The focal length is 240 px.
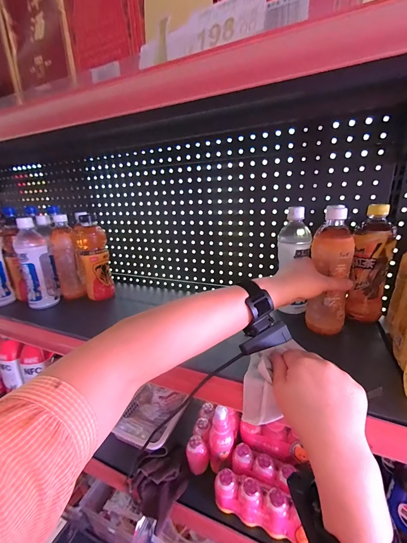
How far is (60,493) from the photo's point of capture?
7.43 inches

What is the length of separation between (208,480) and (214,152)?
721mm

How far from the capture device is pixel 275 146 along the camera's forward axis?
0.480m

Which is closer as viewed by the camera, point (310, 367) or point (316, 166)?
point (310, 367)

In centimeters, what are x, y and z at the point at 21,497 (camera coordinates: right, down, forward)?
(-12.1, 15.0, 16.0)

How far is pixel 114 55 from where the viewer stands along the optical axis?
0.321 metres

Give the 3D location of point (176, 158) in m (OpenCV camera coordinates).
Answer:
(-0.064, -0.266, 0.568)

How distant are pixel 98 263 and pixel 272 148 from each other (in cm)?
47.4

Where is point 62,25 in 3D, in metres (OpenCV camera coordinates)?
(-0.200, -0.351, 0.343)

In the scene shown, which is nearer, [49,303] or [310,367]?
[310,367]

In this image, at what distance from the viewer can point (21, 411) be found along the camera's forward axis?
0.598 feet

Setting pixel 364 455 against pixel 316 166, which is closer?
pixel 364 455

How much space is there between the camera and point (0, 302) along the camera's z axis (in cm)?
61.8

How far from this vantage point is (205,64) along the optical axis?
224 millimetres

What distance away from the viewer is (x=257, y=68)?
0.207m

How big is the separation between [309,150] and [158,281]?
493 mm

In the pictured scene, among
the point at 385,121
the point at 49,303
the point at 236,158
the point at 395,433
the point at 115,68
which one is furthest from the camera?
the point at 49,303

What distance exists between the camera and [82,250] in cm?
60.2

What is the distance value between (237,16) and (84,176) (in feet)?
1.949

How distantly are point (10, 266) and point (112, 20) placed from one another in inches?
22.16

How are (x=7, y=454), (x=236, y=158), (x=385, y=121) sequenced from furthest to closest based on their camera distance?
(x=236, y=158) > (x=385, y=121) > (x=7, y=454)

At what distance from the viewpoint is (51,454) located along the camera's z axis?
0.175 meters

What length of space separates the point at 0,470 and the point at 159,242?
0.737 ft
